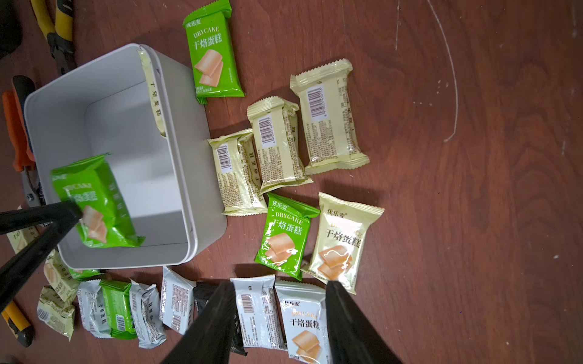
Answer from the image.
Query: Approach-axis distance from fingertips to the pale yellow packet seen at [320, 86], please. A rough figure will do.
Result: 12 centimeters.
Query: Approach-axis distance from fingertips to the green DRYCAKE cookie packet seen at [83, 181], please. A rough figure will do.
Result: 9 centimeters.
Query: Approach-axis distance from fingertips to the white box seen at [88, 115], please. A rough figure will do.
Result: 21 centimeters.
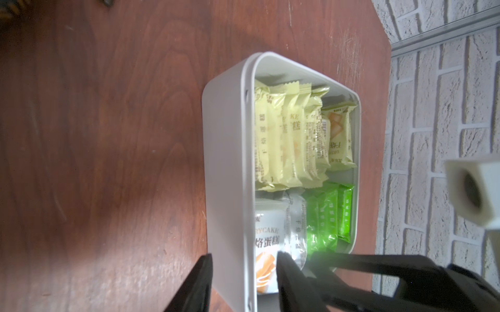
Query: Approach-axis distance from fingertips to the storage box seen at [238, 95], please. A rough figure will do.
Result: 5 centimeters.
